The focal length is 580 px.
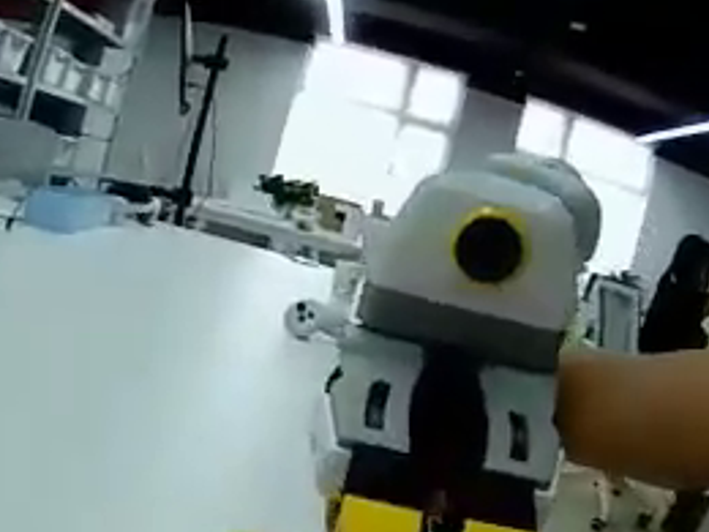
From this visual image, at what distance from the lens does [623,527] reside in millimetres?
2008

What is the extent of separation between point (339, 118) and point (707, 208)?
4.164m

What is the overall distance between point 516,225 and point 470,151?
5611mm

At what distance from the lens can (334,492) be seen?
0.500 ft

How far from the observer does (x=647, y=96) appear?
4779mm

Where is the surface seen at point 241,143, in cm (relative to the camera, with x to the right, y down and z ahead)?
(-110.6, -120.6, 549.1)

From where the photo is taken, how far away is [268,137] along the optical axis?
5492mm

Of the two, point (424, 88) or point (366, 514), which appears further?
point (424, 88)

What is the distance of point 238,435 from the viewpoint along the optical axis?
1.492 ft

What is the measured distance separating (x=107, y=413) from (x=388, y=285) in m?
0.320

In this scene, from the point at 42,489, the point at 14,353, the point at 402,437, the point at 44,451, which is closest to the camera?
the point at 402,437

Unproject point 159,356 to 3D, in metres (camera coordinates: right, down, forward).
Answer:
(-0.208, 0.095, 0.584)

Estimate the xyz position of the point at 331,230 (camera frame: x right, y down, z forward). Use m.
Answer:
(-0.144, -0.221, 3.578)

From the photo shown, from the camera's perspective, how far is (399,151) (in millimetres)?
5562

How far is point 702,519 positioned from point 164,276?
7.710 ft

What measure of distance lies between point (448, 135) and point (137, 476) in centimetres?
551.8

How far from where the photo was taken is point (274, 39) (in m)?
5.455

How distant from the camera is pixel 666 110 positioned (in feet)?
15.865

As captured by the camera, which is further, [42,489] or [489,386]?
[42,489]

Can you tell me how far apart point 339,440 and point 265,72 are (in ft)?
18.819

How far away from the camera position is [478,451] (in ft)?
0.572

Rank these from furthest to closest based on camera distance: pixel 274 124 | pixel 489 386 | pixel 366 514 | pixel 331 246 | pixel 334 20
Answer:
pixel 274 124 → pixel 334 20 → pixel 331 246 → pixel 489 386 → pixel 366 514

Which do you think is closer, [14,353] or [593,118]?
[14,353]
